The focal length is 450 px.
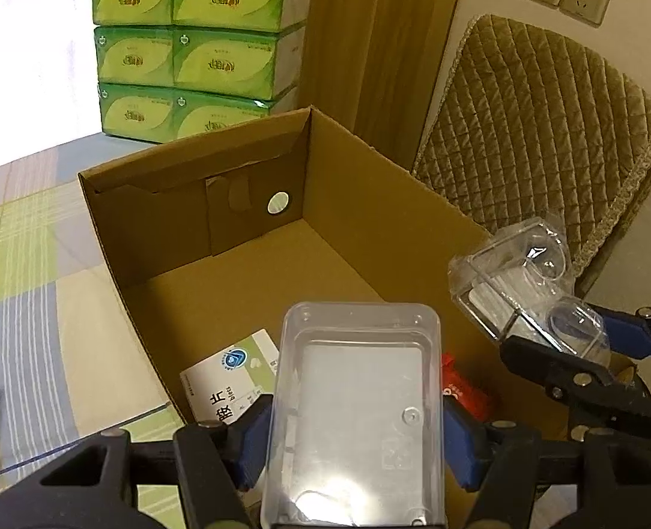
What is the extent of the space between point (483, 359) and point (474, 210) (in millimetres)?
543

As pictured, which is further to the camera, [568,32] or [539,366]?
[568,32]

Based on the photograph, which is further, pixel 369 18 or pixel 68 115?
pixel 68 115

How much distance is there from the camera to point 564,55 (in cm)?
58.1

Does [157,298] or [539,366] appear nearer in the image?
[539,366]

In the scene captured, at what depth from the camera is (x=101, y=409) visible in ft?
0.97

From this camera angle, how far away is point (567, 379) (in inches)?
5.79

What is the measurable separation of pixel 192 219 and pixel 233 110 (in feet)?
0.60

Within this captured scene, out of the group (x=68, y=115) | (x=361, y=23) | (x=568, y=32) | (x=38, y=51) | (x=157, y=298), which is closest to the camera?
(x=157, y=298)

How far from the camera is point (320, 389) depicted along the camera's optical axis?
0.448 ft

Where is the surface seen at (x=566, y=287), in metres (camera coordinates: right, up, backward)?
(0.115, -0.010, -0.192)

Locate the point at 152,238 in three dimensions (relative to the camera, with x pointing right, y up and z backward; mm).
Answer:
(-148, 24, -365)

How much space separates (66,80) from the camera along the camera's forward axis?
1.16 metres

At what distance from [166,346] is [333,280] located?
0.16 m

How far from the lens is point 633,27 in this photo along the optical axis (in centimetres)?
49.6

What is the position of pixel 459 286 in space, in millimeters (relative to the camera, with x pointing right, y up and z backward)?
(63, -10, -204)

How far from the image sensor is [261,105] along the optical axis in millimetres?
487

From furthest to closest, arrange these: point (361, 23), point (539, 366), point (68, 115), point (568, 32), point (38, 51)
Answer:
point (68, 115) > point (38, 51) > point (361, 23) > point (568, 32) > point (539, 366)

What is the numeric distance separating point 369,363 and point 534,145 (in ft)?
2.17

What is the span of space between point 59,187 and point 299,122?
325mm

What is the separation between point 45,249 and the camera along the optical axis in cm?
40.8

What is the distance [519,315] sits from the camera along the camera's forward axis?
0.598 feet

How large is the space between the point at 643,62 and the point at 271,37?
1.785ft
